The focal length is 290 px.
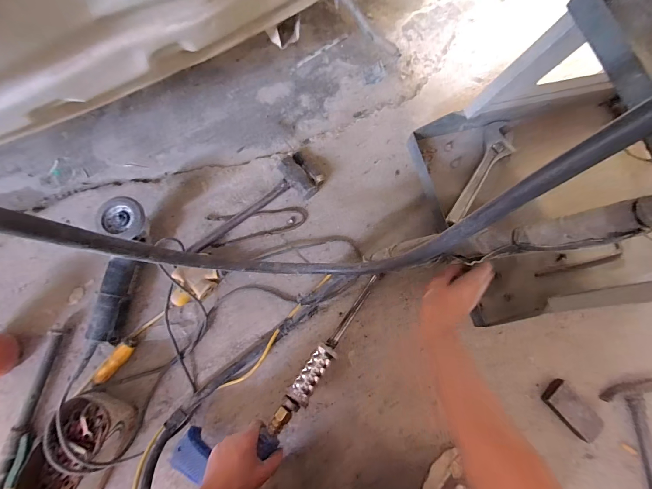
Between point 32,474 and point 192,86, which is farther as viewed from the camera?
point 192,86

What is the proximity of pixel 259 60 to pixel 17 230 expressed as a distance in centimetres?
75.4

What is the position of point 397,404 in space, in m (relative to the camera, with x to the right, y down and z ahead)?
(0.142, 0.319, 0.571)

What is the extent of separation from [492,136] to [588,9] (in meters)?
0.300

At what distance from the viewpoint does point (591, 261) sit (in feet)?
1.850

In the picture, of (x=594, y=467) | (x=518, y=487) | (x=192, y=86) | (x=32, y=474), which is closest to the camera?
(x=518, y=487)

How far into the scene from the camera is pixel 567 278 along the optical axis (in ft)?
1.838

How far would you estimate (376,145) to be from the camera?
0.719 metres

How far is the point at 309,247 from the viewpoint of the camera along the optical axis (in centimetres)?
64.7

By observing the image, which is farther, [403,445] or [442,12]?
[442,12]

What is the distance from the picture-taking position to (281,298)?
24.59 inches

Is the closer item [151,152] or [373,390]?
[373,390]

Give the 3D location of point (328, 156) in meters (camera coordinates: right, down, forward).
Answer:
(0.006, -0.217, 0.710)

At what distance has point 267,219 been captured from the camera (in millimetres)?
668

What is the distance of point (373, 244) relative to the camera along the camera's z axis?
65.2 centimetres

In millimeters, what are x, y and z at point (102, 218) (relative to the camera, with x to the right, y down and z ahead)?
(-437, -50, 561)

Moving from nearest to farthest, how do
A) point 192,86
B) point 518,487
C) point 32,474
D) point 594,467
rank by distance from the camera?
point 518,487 < point 32,474 < point 594,467 < point 192,86

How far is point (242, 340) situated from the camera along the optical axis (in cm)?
59.9

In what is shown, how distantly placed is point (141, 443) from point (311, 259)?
475 millimetres

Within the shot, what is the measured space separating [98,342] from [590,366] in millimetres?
1020

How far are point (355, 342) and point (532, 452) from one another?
33.9 cm

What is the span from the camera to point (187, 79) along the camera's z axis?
767 millimetres

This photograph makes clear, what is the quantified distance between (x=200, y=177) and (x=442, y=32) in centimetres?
79.0
